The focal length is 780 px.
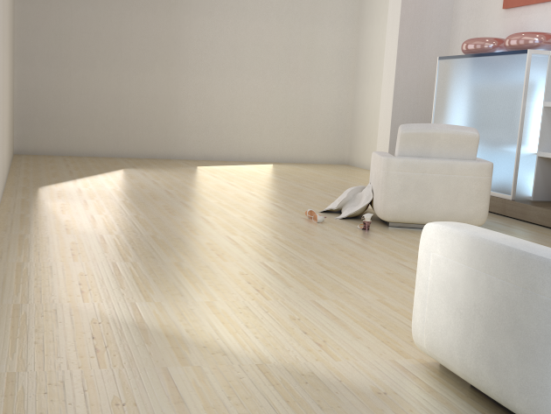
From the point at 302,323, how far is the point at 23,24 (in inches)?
364

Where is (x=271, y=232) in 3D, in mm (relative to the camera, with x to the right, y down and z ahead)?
(-31, 192, 5856)

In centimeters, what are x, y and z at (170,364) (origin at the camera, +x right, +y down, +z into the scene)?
(-39, 58, 281)

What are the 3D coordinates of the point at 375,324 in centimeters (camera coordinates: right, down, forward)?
(45, 53, 354)

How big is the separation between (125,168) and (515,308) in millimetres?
8340

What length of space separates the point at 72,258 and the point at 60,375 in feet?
6.40

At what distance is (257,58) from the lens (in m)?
12.4

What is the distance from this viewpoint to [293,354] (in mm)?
3031

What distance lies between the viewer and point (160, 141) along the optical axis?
1211cm

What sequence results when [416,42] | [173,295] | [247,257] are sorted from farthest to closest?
[416,42] → [247,257] → [173,295]

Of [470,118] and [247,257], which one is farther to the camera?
[470,118]

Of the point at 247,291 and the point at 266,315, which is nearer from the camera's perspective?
the point at 266,315

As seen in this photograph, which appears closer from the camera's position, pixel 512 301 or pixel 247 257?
pixel 512 301

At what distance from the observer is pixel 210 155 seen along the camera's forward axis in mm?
12390

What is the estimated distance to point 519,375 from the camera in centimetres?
236

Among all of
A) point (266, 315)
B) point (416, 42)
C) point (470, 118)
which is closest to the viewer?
point (266, 315)

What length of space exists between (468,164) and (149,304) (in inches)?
138

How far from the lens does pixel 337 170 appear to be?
39.0 ft

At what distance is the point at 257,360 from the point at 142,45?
960cm

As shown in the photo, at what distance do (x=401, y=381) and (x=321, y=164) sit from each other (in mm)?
10008

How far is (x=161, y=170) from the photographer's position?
10275mm

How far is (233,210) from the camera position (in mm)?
6900

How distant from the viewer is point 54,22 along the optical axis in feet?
37.3
